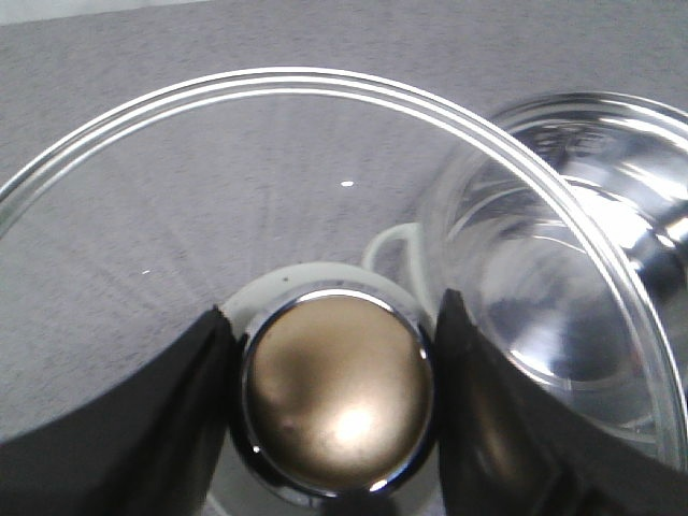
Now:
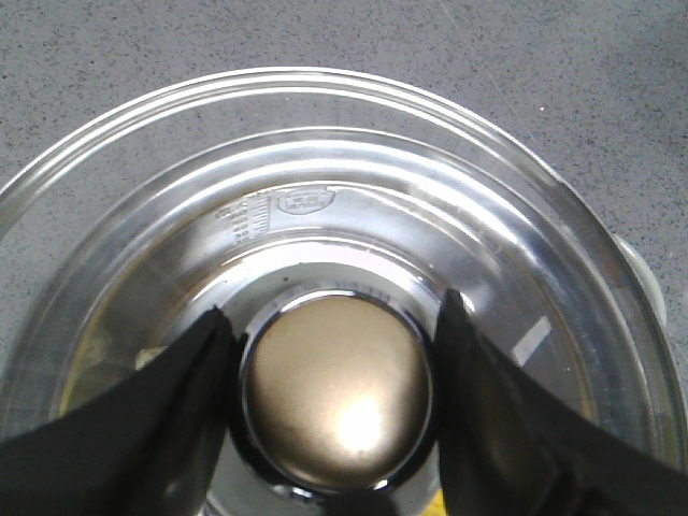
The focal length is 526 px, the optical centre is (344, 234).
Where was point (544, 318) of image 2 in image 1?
out of view
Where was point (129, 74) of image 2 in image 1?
[449, 73]
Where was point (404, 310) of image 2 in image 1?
moved
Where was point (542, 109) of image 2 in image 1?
out of view
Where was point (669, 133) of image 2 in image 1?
out of view
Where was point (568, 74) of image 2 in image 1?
out of view
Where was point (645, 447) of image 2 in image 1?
out of view
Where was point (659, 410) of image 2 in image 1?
out of view
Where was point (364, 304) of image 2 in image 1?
moved
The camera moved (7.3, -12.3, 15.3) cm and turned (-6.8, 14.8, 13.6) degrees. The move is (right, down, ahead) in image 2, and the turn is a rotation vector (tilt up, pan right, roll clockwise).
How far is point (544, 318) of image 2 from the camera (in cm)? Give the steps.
Match in image 1: out of view, so can't triangulate
Estimated depth ≈ 18.2 cm
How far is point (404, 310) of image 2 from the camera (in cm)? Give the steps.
Match in image 1: it moved, so can't triangulate
Estimated depth ≈ 11.3 cm
